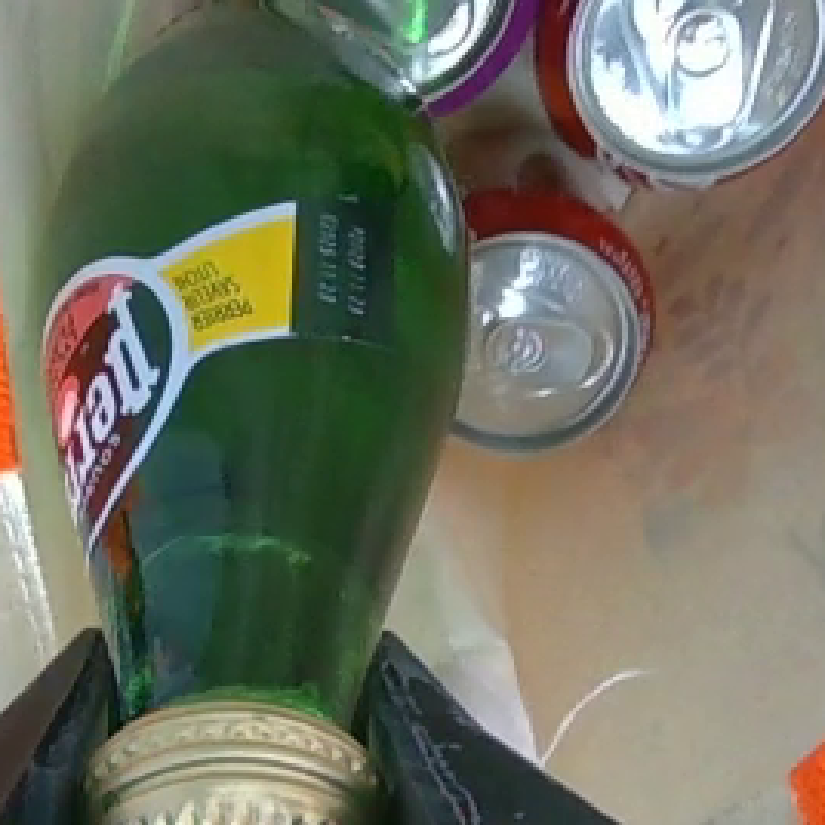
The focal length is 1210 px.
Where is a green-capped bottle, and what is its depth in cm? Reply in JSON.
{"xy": [253, 278], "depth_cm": 13.1}
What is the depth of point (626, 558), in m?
0.275
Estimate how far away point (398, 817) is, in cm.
8.5
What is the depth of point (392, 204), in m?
0.141
